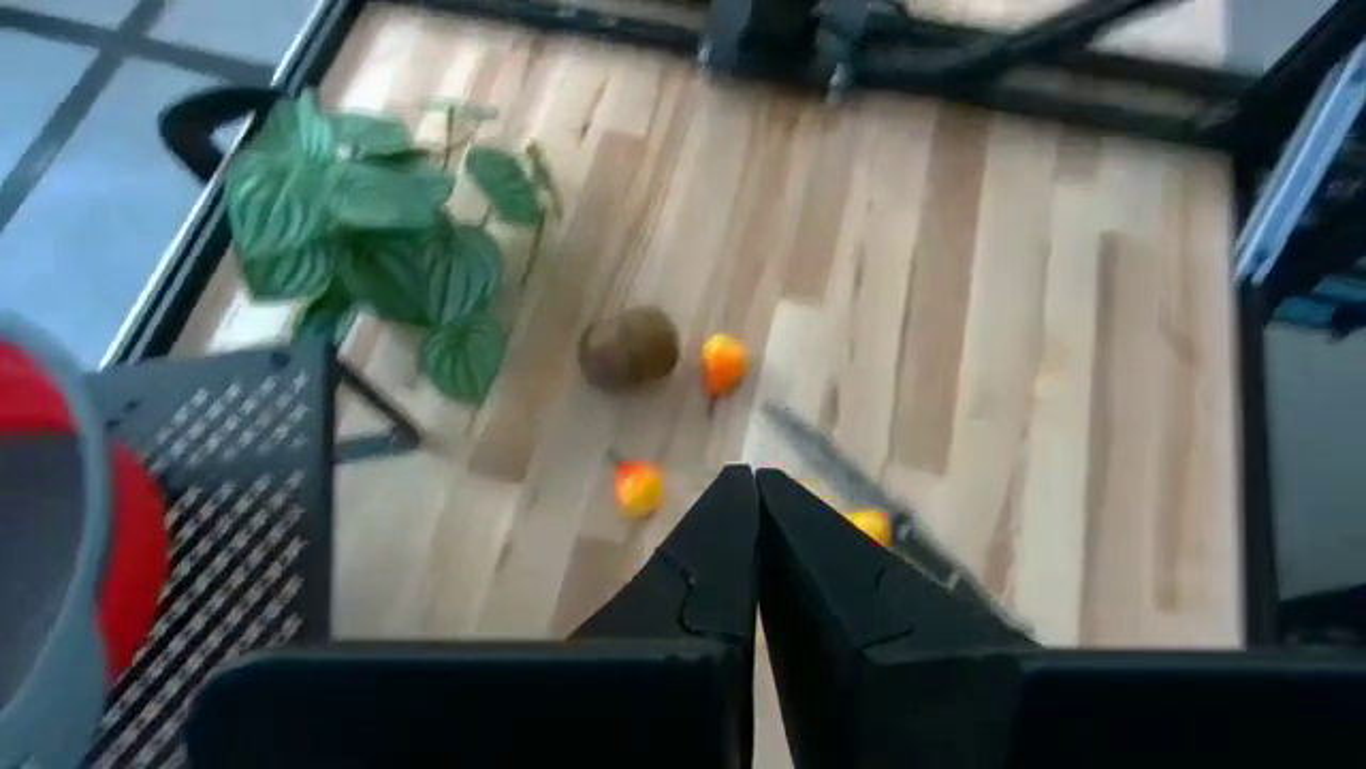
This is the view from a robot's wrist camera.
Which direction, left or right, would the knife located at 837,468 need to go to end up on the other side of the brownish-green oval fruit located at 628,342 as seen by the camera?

left

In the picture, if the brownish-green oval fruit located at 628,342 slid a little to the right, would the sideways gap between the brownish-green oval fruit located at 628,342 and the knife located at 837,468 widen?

no

